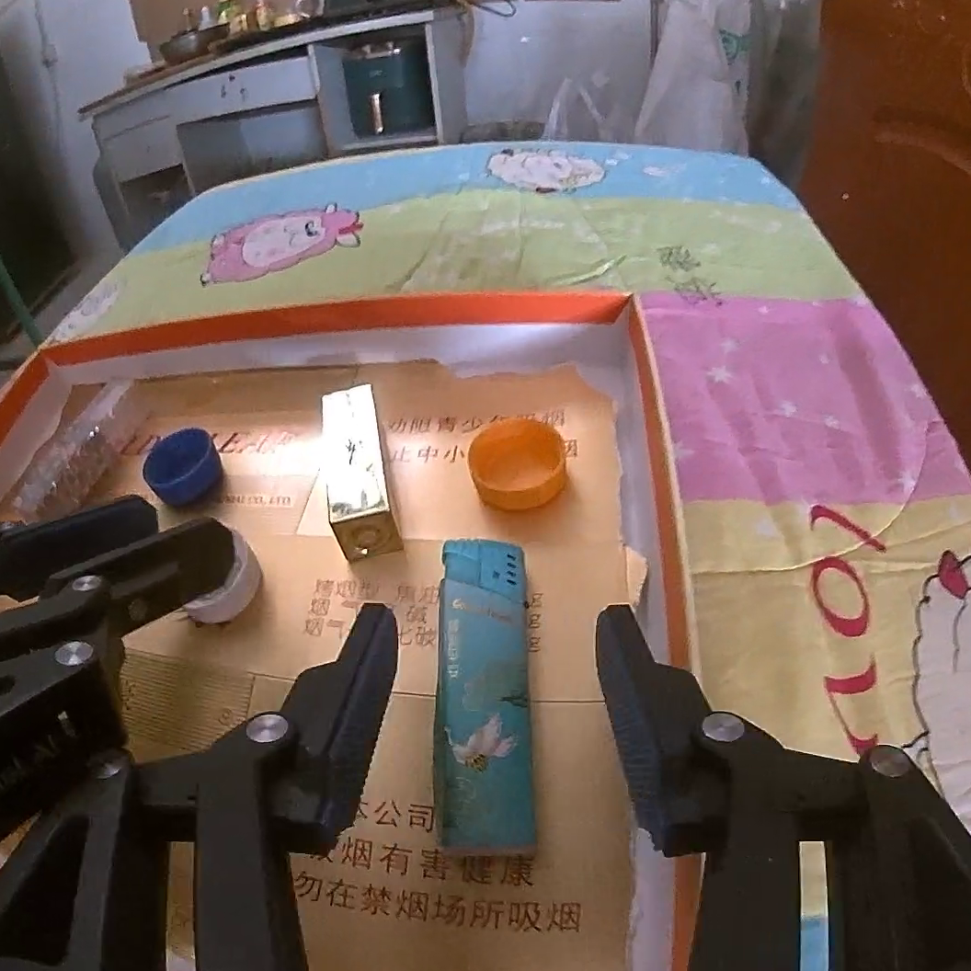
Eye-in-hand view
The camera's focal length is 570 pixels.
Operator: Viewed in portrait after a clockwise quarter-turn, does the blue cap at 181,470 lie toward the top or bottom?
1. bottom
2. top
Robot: 2.
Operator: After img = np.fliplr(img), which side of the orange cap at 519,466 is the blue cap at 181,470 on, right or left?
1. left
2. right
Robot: 2.
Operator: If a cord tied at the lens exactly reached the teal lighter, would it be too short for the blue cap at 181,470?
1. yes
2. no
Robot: 1.
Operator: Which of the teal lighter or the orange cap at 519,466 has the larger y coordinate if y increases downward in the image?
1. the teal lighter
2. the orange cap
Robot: 1.
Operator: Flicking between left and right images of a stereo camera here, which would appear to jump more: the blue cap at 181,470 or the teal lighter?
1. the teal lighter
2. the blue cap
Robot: 1.
